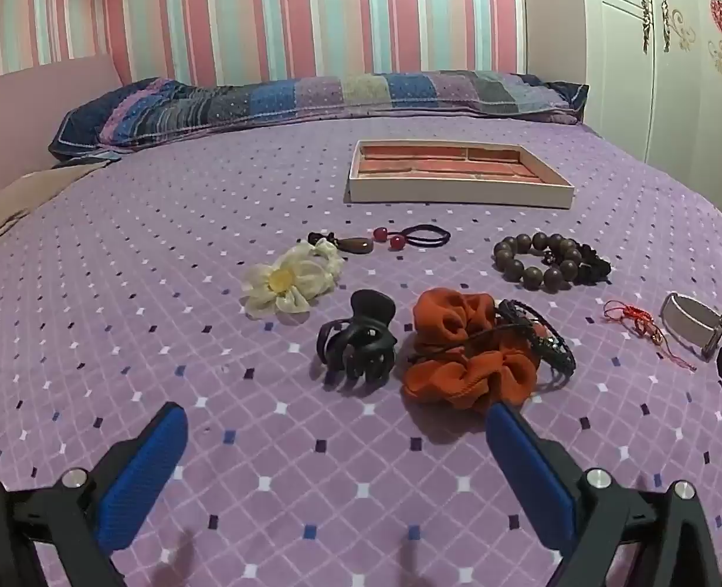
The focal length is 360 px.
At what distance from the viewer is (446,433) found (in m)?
0.188

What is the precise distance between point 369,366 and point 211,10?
202.3 centimetres

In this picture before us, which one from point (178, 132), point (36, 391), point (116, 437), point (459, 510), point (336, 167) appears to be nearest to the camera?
point (459, 510)

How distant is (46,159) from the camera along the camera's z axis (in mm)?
991

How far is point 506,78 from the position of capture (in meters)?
1.309

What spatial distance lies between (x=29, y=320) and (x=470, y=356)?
0.441 meters

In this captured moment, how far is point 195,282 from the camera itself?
1.068 feet

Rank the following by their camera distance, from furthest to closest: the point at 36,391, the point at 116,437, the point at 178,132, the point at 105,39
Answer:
1. the point at 105,39
2. the point at 178,132
3. the point at 36,391
4. the point at 116,437

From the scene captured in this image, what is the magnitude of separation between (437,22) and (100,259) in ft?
5.994

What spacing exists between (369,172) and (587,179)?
43.0cm

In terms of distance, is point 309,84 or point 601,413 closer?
point 601,413

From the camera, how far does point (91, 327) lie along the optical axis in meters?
0.268

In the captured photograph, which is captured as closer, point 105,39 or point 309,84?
point 309,84

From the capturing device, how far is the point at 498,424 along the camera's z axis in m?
0.103

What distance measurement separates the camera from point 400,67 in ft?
5.136

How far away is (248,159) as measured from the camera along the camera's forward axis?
71.8 centimetres

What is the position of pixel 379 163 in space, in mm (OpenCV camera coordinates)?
(36, -235, 626)

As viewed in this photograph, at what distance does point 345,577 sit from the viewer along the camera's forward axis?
13.1cm

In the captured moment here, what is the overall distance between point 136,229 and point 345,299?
37.8 centimetres

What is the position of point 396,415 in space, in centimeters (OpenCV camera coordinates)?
(2.1, 7.1, 20.1)

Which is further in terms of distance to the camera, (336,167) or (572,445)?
(336,167)

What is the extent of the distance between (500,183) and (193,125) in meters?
1.118

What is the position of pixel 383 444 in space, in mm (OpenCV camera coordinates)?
(14, 83, 187)
